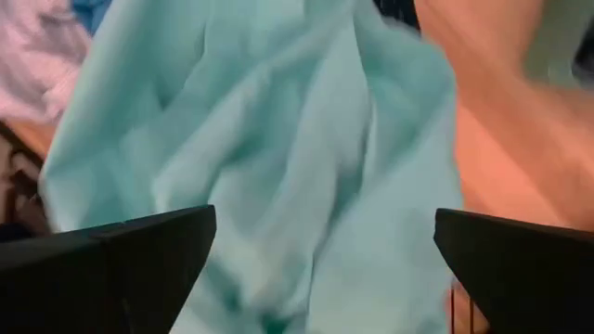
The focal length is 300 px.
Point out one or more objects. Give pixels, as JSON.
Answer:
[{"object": "turquoise cloth", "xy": [279, 139]}]

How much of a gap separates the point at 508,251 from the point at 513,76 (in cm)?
26.6

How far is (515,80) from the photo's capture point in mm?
268

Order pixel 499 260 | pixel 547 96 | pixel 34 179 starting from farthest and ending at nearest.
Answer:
pixel 34 179
pixel 547 96
pixel 499 260

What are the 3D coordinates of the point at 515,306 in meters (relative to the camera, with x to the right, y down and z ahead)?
(0.051, 0.032, 0.069)

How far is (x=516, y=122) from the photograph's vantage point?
0.276 meters

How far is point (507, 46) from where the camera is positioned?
263 millimetres

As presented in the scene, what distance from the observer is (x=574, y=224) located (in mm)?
289

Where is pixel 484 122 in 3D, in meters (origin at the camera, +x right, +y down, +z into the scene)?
(0.176, -0.044, 0.280)

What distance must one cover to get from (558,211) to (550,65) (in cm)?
14.6

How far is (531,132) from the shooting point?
0.276 m

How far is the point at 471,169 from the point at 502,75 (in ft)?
0.291

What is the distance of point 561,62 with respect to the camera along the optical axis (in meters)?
0.221

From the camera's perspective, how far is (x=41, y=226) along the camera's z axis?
302 millimetres

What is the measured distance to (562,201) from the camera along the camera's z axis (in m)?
0.287

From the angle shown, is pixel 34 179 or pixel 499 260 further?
pixel 34 179

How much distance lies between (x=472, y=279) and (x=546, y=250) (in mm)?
26

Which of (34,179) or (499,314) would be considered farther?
(34,179)
